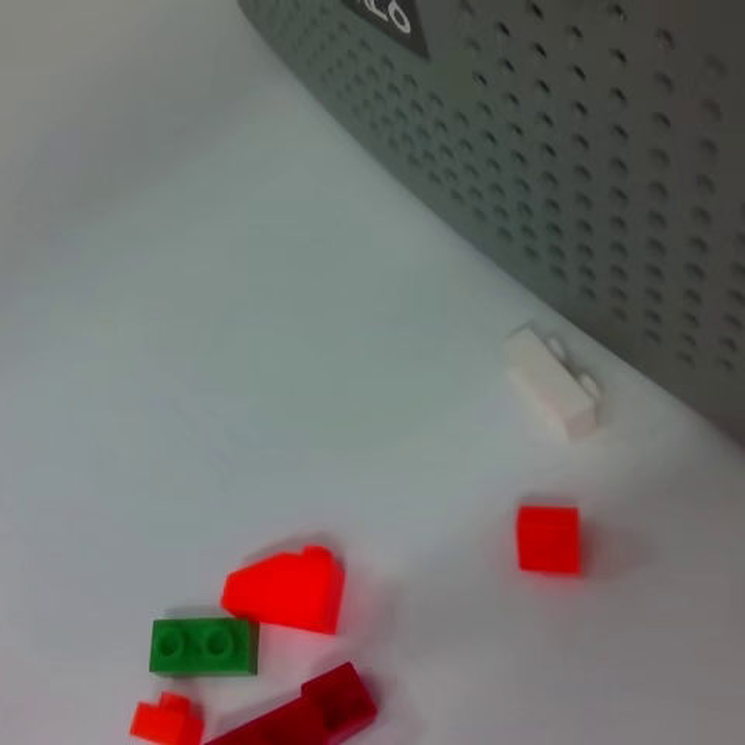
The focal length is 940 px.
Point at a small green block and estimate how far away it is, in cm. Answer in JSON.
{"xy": [188, 644], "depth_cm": 28.2}
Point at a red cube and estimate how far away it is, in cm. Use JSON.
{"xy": [547, 528], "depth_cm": 25.8}
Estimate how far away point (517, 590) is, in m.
0.266
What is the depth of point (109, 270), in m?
0.372
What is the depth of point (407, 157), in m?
0.298
